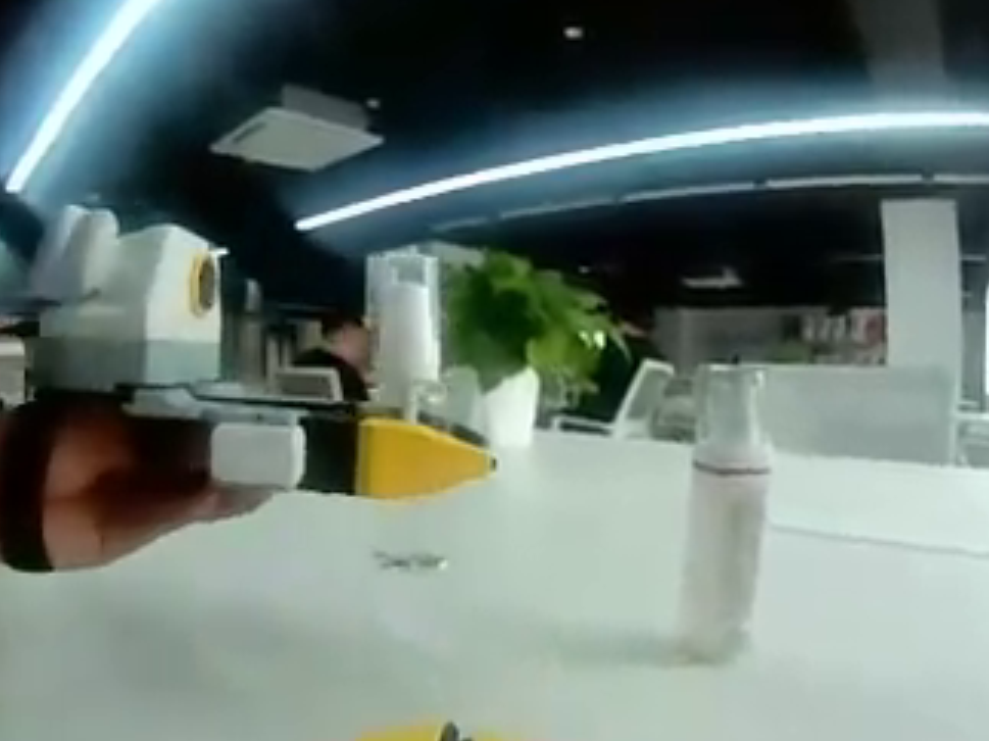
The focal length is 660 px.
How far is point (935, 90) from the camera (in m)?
2.75
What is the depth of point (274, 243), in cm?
535.3
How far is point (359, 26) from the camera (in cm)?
285.7
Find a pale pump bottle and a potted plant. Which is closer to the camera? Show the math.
Pale pump bottle: pixel (730, 460), depth ≈ 24.4 cm
Potted plant: pixel (525, 326), depth ≈ 95.2 cm
Depths: 24.4 < 95.2
Closer: pale pump bottle
